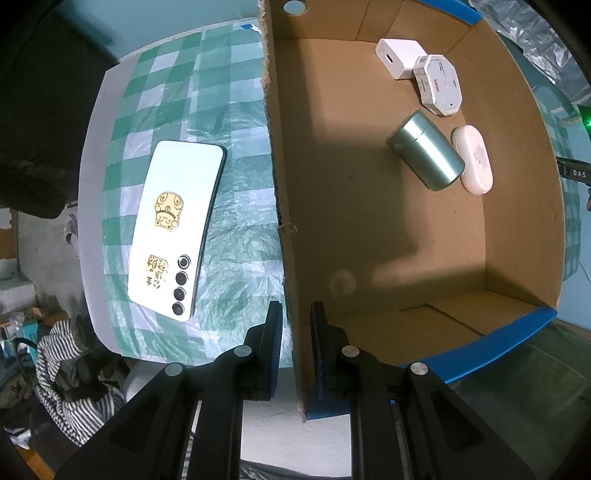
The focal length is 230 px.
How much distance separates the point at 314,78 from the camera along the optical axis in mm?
172

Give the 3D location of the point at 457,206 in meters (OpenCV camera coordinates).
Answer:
(0.165, -0.042, 0.184)

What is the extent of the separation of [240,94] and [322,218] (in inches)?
5.56

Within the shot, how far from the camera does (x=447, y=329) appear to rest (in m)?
0.13

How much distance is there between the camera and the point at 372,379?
63 millimetres

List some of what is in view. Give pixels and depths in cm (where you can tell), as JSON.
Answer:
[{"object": "cardboard box", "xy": [280, 177]}, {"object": "green metal tin", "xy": [425, 150], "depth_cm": 14.4}, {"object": "white charger", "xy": [399, 57]}, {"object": "white phone", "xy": [177, 225], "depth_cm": 17.6}, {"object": "octagonal white box", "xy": [440, 85], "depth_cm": 14.2}, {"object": "pink oval case", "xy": [474, 159], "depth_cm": 15.5}]

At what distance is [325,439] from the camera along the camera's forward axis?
1.613 feet

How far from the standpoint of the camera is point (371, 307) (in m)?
0.19

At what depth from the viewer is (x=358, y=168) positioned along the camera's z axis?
0.588 feet

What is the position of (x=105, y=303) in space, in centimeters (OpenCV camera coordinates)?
(-21.1, 6.2, 18.3)

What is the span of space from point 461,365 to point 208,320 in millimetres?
197

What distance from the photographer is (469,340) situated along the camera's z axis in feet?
0.35

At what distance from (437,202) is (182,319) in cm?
26.3

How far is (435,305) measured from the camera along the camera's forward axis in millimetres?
177

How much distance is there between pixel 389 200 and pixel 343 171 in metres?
0.05
